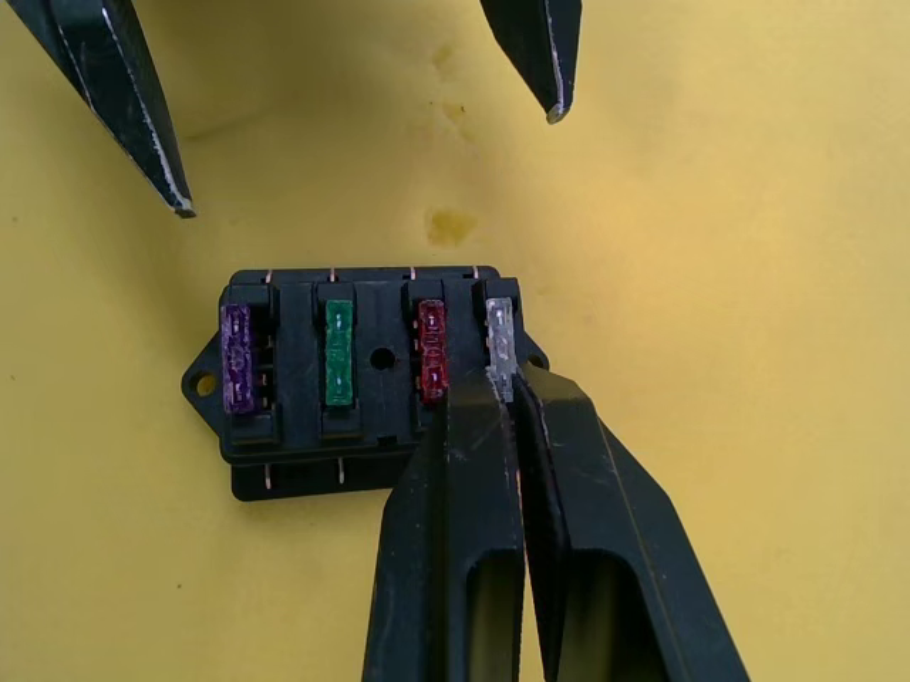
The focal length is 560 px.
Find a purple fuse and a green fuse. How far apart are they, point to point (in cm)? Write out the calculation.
Purple fuse: at (238, 360), depth ≈ 11.6 cm
Green fuse: at (337, 354), depth ≈ 12.1 cm
Offset in the image plane ≈ 2.0 cm
Depth offset = 12.1 - 11.6 = 0.5 cm
Total distance = √(offset in the image plane² + depth offset²) = √(2.0² + 0.5²) = 2.1 cm
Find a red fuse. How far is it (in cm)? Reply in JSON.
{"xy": [430, 351], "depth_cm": 11.8}
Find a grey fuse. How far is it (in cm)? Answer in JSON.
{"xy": [498, 345], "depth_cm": 11.3}
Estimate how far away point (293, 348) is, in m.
0.123
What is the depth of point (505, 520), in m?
0.061
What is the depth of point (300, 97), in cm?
15.2
